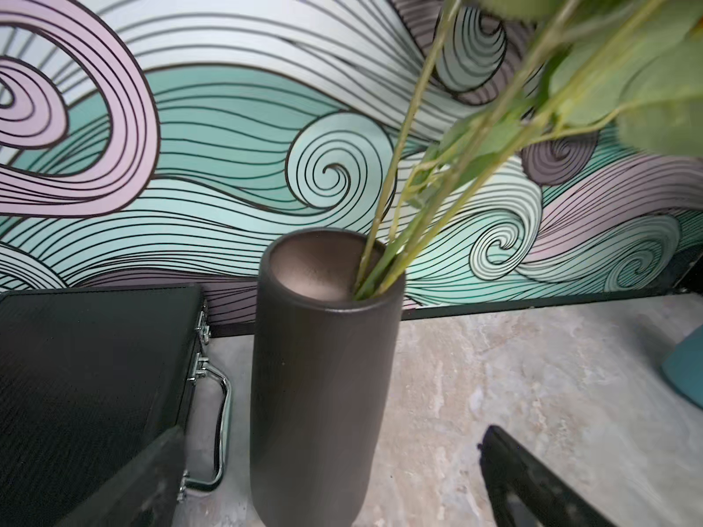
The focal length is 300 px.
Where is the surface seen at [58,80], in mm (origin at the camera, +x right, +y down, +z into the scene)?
(-250, -146, 237)

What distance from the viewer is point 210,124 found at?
0.287m

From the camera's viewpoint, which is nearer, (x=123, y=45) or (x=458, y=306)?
(x=123, y=45)

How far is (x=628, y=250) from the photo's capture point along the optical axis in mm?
578

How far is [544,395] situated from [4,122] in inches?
24.22

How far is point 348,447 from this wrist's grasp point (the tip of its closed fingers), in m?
0.095

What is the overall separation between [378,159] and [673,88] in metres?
0.259

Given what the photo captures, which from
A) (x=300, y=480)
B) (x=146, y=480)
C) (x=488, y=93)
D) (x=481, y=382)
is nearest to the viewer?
(x=146, y=480)

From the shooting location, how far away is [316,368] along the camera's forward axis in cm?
13.9

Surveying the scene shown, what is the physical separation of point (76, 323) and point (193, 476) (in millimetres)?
187

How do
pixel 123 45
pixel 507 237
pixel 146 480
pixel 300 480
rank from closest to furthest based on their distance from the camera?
pixel 146 480
pixel 300 480
pixel 123 45
pixel 507 237

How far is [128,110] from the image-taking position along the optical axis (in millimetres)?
262

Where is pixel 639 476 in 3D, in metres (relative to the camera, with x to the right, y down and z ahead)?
(0.288, 0.201, 0.313)

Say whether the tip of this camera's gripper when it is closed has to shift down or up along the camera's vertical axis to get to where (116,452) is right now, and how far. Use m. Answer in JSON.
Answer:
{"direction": "down", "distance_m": 0.076}

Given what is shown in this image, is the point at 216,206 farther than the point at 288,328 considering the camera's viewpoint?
Yes

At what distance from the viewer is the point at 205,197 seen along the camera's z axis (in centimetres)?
32.2

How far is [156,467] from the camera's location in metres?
0.075

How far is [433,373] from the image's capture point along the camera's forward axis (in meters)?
0.377

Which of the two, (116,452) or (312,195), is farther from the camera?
(312,195)

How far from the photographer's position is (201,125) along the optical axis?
0.285 meters

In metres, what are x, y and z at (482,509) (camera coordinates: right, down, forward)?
(0.115, 0.204, 0.266)

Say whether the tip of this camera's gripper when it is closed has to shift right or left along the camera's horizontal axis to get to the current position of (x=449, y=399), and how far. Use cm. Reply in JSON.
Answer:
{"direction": "right", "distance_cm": 11.9}

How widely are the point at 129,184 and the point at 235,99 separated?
138 millimetres

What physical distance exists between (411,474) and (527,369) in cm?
22.2

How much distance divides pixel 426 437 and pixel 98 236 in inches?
16.08

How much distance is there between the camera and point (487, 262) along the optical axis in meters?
0.501

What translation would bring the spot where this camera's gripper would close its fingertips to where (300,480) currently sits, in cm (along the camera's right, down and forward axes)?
(-2.7, 7.8, 9.1)
